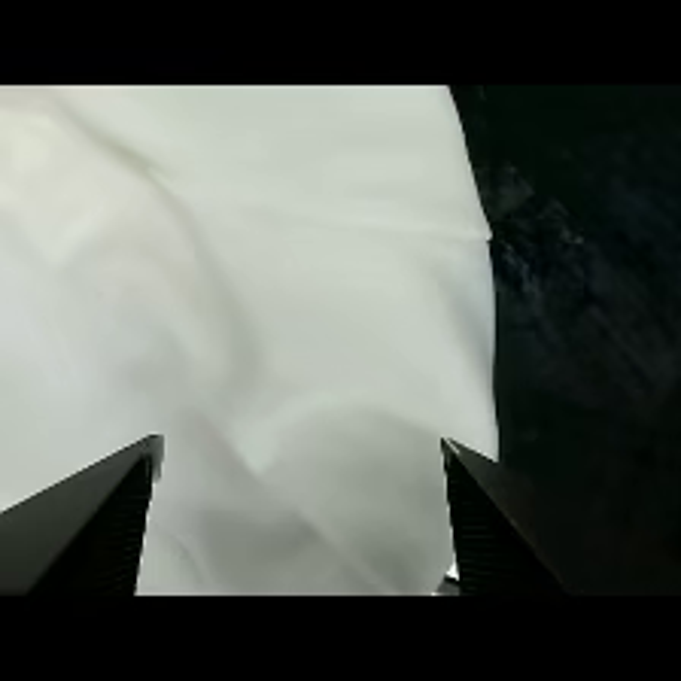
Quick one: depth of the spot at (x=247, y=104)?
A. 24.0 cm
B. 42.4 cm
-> A
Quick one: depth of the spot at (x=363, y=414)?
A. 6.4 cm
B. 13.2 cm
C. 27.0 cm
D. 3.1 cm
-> C
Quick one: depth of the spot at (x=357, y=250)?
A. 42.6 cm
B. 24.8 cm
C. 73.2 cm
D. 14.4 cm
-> B
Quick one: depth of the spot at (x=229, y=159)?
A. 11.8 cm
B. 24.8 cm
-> B
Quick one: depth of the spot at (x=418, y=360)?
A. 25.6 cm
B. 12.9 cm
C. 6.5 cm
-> A
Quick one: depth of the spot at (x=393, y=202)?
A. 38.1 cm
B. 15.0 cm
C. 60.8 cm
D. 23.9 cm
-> D
